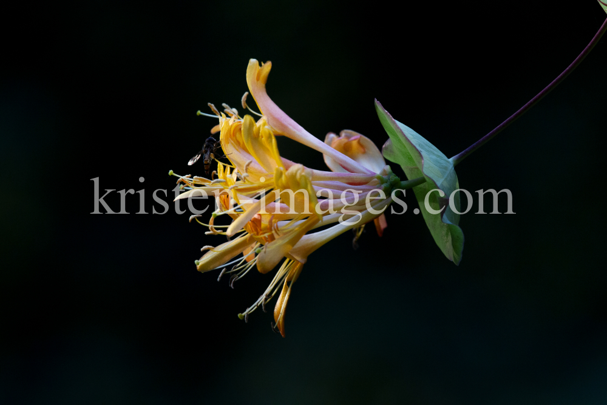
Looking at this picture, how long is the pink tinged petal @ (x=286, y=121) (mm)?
41 mm end to end.
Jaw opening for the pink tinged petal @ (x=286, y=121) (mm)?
My estimate is 5 mm.
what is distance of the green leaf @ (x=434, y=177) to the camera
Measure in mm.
Depth: 169 mm.
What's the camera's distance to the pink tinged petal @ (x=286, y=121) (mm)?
It's roughly 183 mm from the lens.
